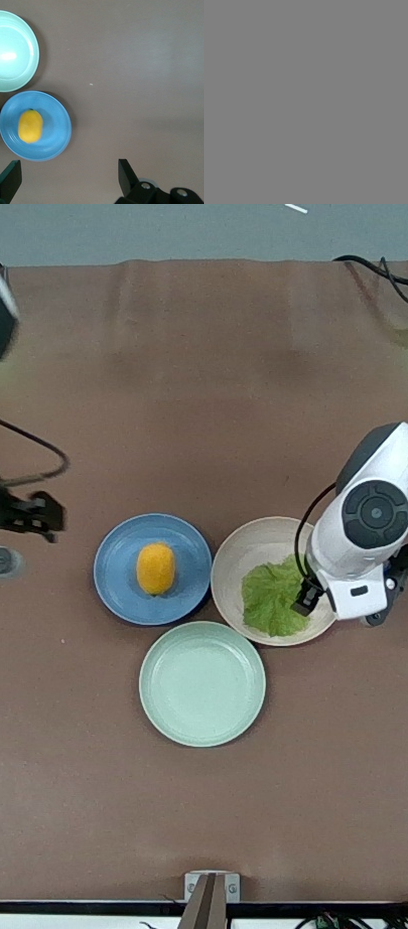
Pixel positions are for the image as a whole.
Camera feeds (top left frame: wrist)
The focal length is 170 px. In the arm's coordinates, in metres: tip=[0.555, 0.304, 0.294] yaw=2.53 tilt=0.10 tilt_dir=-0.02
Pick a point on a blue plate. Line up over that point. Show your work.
Blue plate: at (58, 127)
Spot straight below the gripper: (84, 106)
Gap right in the image ≈ -0.071 m
Gap up in the image ≈ -0.059 m
Image right, in the arm's axes = (cos(yaw), sin(yaw)) = (cos(2.53), sin(2.53)) = (-0.819, 0.574)
Image up, in the arm's axes = (-sin(yaw), cos(yaw)) = (-0.574, -0.819)
Move = gap right × image right + gap up × image up = -0.071 × (-0.819, 0.574) + (-0.059) × (-0.574, -0.819) = (0.092, 0.008) m
Target = tip + move = (0.555, 0.304) + (0.092, 0.008) = (0.647, 0.312) m
Distance to move = √(0.092² + 0.008²) = 0.092 m
Lined up already (within 0.02 m)? 0.092 ≥ 0.02, so no
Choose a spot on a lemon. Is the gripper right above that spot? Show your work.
Lemon: at (30, 126)
Spot straight below the gripper: (84, 106)
Gap right in the image ≈ -0.130 m
Gap up in the image ≈ -0.039 m
Image right, in the arm's axes = (cos(yaw), sin(yaw)) = (cos(2.53), sin(2.53)) = (-0.819, 0.574)
Image up, in the arm's axes = (-sin(yaw), cos(yaw)) = (-0.574, -0.819)
Move = gap right × image right + gap up × image up = -0.130 × (-0.819, 0.574) + (-0.039) × (-0.574, -0.819) = (0.129, -0.043) m
Target = tip + move = (0.555, 0.304) + (0.129, -0.043) = (0.684, 0.261) m
Distance to move = √(0.129² + (-0.043)²) = 0.136 m
Lined up (within 0.02 m)? 0.136 ≥ 0.02, so no
